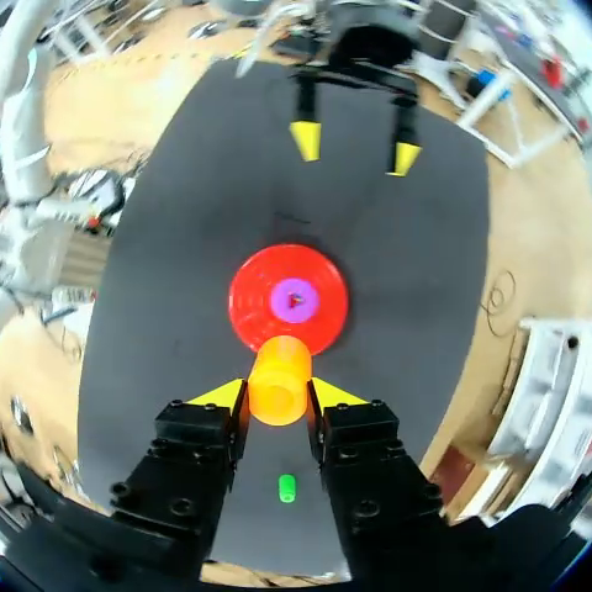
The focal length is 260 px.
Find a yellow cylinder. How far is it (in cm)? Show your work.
Pixel: (280, 375)
Edges: (250, 375), (306, 385)
Apparent span = sqrt((306 - 250)^2 + (385 - 375)^2) = 57 px
Actual span ≈ 2.5 cm
Distance = focal length * actual span / apparent span = 260 * 2.5 / 57 = 11.4 cm
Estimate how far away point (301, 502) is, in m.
0.37
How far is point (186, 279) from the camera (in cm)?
38.8
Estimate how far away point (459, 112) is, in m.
1.16
